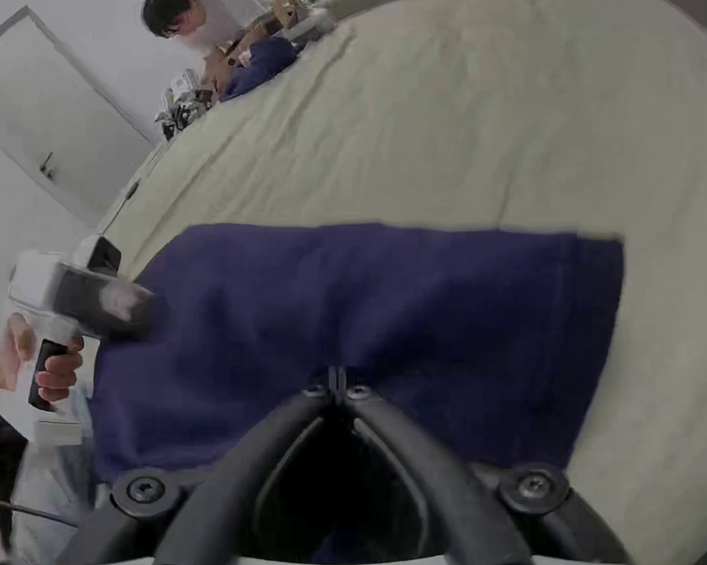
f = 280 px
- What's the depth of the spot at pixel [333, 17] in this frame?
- ~58.0 cm
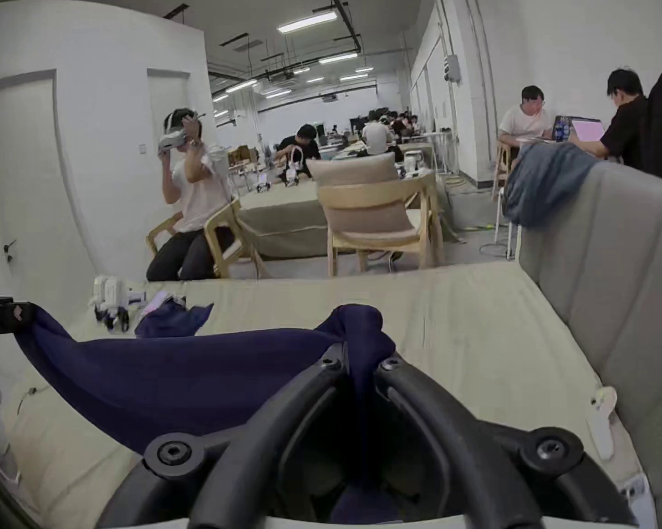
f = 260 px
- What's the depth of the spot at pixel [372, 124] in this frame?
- ~393.4 cm
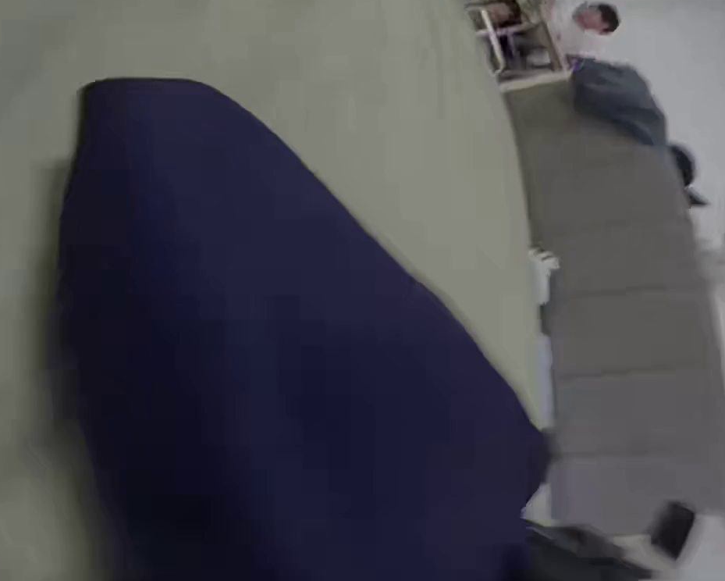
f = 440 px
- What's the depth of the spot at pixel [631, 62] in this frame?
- ~245.1 cm
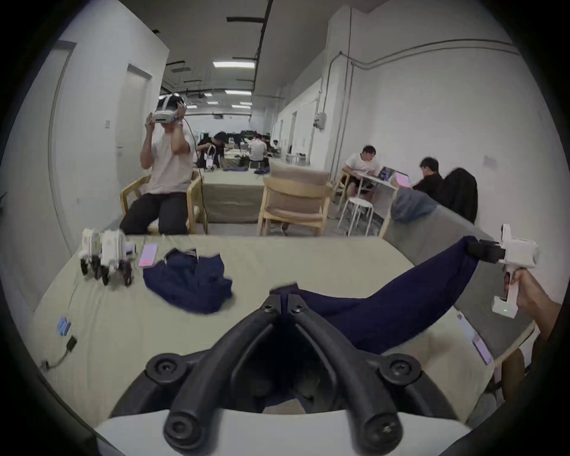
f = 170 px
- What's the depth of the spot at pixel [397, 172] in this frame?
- ~169.8 cm
